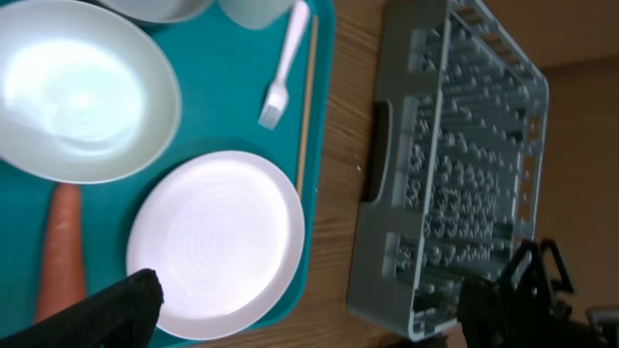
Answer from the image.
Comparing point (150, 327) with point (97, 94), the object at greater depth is point (97, 94).
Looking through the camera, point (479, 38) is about twenty-one inches away.
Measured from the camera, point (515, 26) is thirty-one inches away.
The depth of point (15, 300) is nine inches.
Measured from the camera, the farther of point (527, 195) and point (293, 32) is point (527, 195).
